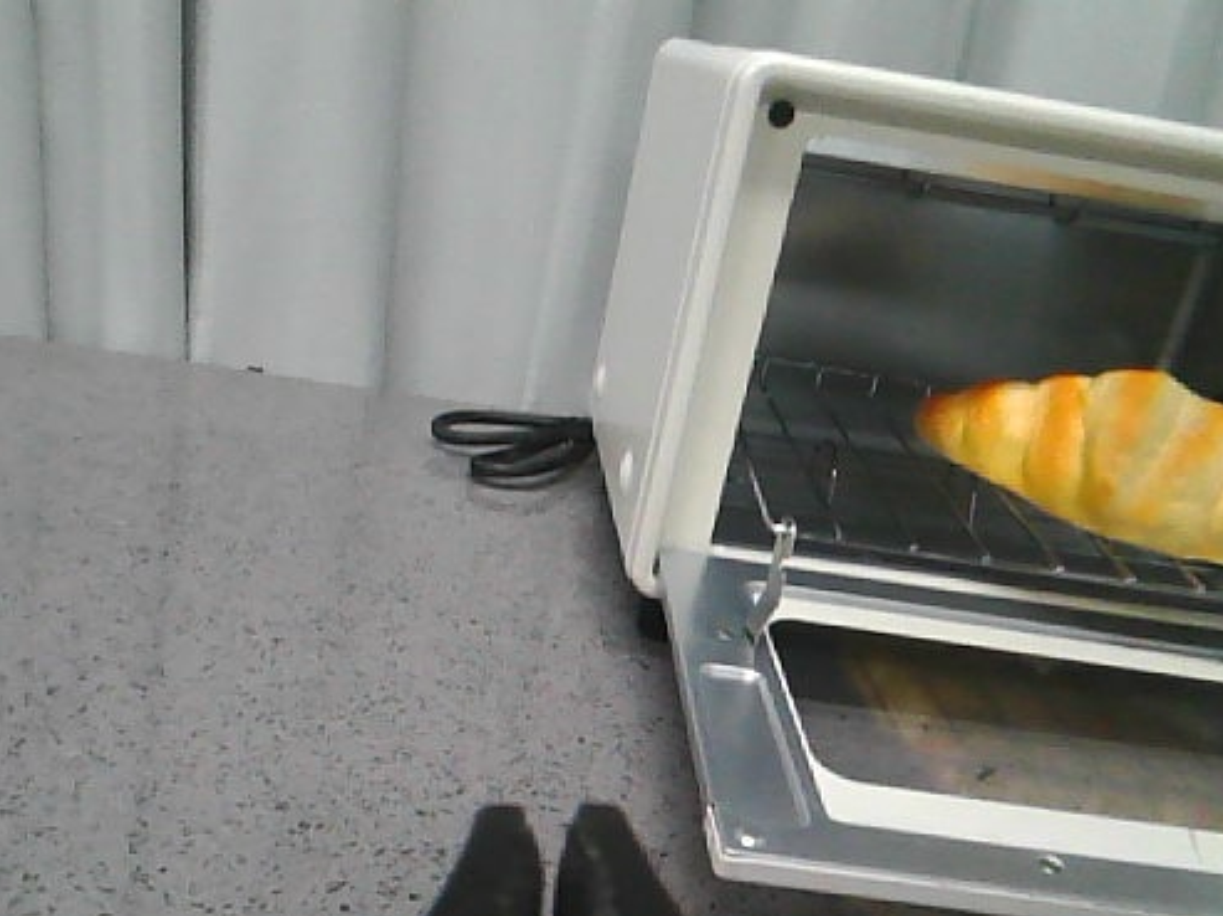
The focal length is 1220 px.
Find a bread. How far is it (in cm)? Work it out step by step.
Location: (1129, 458)
Edges: (1120, 537), (1168, 375)
Size in the image = √((1168 - 1120)² + (537 - 375)²) = 169 px
True size ≈ 5.5 cm
Depth = focal length · true size / size in the image = 1220 · 5.5 / 169 = 39.7 cm
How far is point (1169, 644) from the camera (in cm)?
42.3
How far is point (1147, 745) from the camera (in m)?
0.43
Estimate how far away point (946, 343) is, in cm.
58.3
